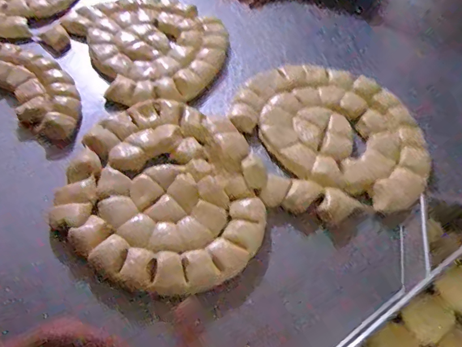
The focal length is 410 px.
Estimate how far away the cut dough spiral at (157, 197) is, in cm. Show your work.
Edges: (49, 211), (266, 211)
True size ≈ 29.1 cm
Size in pixels = 266 - 49 = 217 px
Distance from the camera = focal length × true size / size in pixels = 410 × 29.1 / 217 = 55.0 cm
